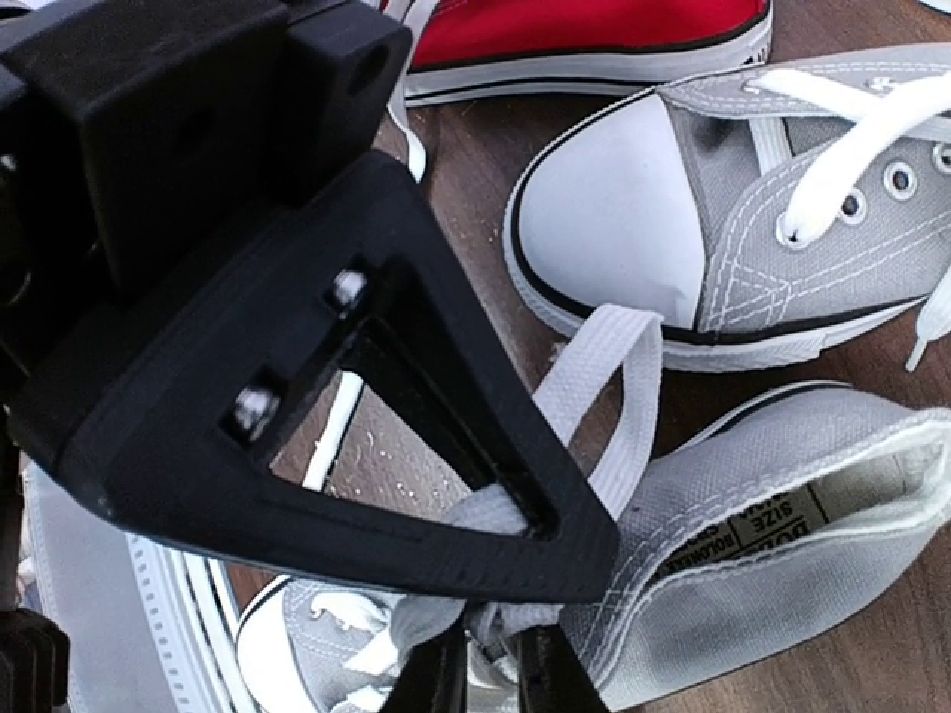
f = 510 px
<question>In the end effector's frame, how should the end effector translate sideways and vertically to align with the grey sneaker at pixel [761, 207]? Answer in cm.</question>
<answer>6.1 cm right; 7.7 cm up</answer>
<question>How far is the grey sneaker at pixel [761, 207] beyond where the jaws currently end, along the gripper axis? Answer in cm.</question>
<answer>4.2 cm</answer>
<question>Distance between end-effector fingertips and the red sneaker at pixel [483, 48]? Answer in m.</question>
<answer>0.181 m</answer>
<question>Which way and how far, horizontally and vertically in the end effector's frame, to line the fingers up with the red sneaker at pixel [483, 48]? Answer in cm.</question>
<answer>0.2 cm left; 12.5 cm up</answer>
